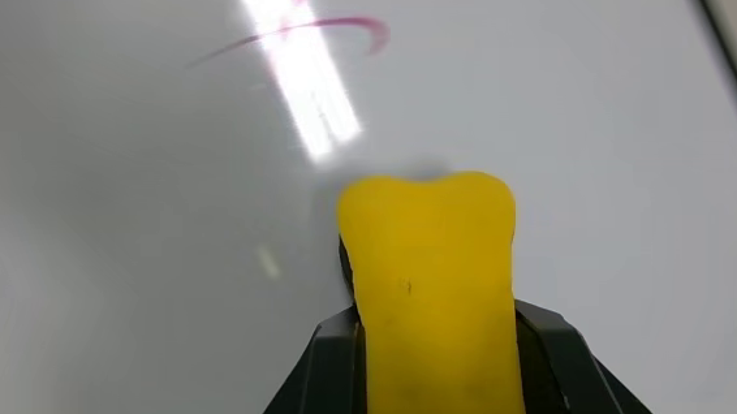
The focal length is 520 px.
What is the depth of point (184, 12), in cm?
10.7
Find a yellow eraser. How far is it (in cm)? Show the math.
Pixel: (429, 238)
Edge pixels: (368, 373), (518, 361)
Size in pixels = sqrt((518 - 368)**2 + (373 - 361)**2) = 150 px
Real size ~ 2.4 cm
Distance from the camera = focal length * real size / size in pixels = 520 * 2.4 / 150 = 8.3 cm
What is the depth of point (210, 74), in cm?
10.8
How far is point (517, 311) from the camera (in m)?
0.091
